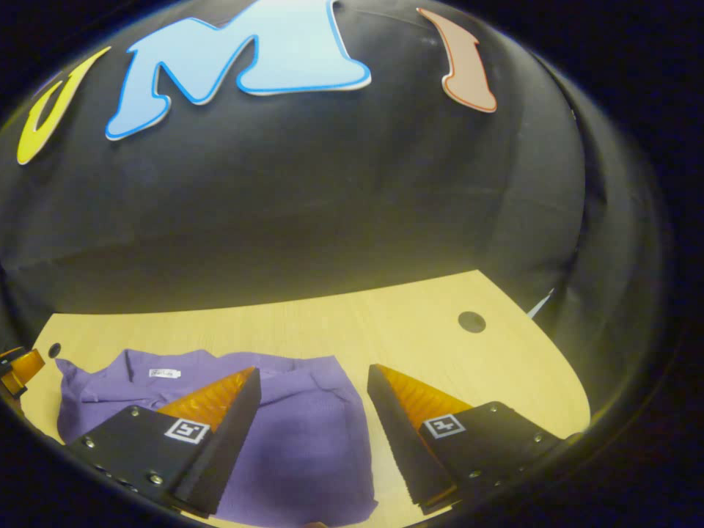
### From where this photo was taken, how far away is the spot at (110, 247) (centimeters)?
22.3 centimeters.

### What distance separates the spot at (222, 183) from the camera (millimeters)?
240 millimeters.

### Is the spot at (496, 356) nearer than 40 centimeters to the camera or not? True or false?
True.

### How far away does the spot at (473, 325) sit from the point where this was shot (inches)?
13.5 inches.

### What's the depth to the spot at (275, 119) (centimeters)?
21.2 centimeters.

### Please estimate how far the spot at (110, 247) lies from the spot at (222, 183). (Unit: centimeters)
23.8 centimeters.

